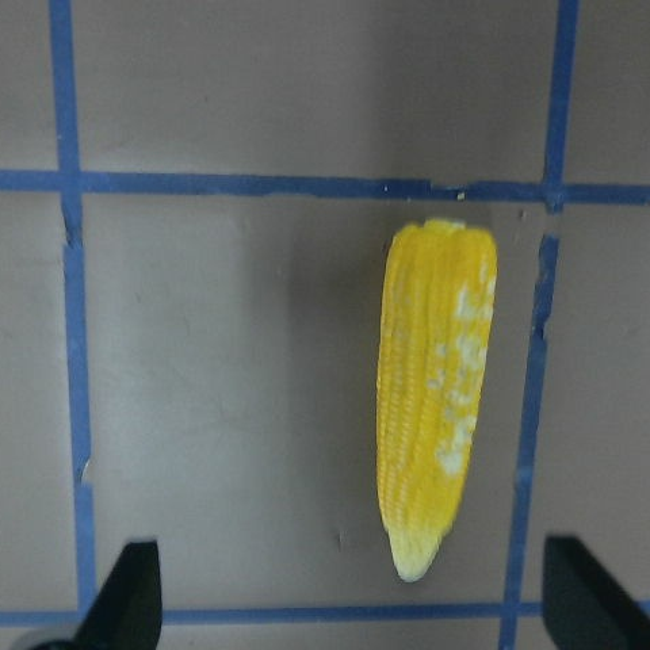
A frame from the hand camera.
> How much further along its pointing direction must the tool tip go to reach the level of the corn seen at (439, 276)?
Close to 0.127 metres.
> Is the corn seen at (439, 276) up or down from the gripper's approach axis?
It's up.
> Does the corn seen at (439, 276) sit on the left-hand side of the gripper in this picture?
nope
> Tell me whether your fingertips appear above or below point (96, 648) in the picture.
The fingertips appear above point (96, 648) in the picture.
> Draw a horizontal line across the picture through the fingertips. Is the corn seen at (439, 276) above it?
Yep.
